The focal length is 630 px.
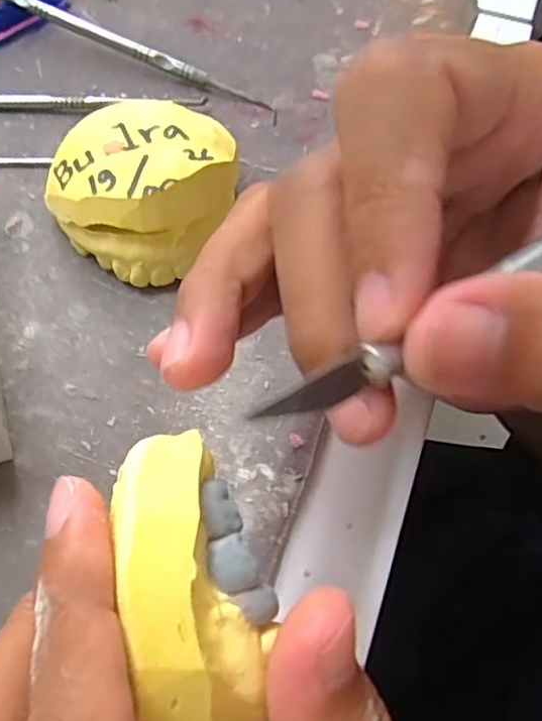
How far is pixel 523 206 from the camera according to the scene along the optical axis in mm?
144

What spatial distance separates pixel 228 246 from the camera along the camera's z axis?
0.134m

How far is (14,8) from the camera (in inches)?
10.11

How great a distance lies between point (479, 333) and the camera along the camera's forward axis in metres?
0.108

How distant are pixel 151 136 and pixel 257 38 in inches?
4.12

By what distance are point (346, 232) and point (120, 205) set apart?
99mm

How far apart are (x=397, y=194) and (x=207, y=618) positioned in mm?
76

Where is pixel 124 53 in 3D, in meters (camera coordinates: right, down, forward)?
(-0.061, -0.123, 0.260)

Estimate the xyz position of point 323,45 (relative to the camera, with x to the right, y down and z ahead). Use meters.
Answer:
(0.018, -0.128, 0.281)

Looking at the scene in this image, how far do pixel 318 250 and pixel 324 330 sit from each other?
1.5cm

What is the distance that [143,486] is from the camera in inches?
4.08

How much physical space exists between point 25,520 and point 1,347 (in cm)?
6.0

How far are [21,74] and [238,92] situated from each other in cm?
9.0

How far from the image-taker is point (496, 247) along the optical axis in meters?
0.153

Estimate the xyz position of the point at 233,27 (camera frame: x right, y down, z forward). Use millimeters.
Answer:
(-19, -139, 282)

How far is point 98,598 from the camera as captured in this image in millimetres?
91

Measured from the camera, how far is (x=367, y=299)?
113 millimetres

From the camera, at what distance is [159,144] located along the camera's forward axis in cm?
20.2
